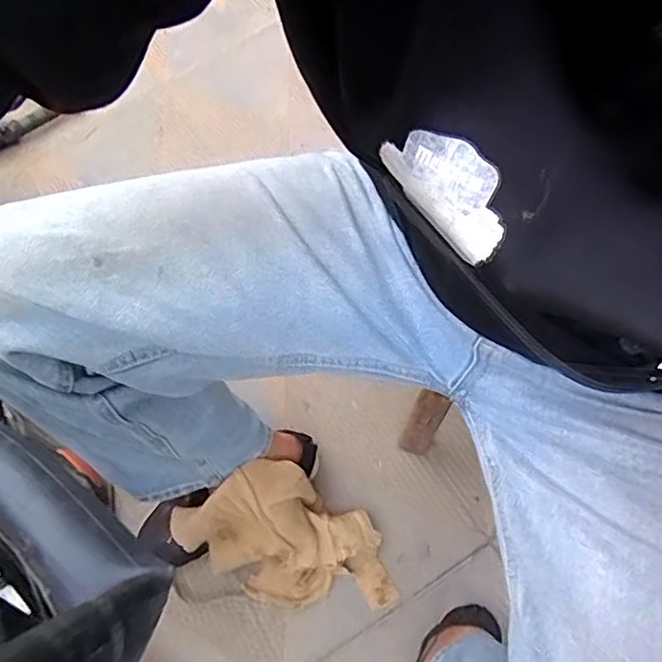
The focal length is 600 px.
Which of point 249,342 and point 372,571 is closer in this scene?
point 249,342

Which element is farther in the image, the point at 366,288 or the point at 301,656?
the point at 301,656

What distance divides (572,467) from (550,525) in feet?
0.13

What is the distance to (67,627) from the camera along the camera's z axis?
0.662ft

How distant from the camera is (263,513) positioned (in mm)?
669

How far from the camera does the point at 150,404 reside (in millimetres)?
519

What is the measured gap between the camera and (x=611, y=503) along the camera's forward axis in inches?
13.95

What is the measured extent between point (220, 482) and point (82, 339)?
0.30m

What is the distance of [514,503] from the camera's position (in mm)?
395

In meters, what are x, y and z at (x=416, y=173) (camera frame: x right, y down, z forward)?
(0.032, -0.059, 0.224)

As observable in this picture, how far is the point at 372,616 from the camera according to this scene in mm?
710

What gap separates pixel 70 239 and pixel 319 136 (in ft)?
2.29

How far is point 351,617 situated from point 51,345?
49.5 centimetres

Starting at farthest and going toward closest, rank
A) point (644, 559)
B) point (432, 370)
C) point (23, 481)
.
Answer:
point (432, 370) → point (644, 559) → point (23, 481)

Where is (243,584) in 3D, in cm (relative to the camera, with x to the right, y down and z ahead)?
(-10.8, 31.3, 74.3)

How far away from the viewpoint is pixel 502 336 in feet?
1.28

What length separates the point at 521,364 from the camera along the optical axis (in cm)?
38.7

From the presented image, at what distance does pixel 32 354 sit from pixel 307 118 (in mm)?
751

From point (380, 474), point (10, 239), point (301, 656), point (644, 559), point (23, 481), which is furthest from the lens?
point (380, 474)

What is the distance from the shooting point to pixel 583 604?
0.33m

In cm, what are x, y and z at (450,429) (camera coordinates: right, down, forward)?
(15.7, 12.9, 79.1)

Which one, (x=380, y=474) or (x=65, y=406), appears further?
(x=380, y=474)

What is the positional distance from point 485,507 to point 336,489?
19.0 centimetres
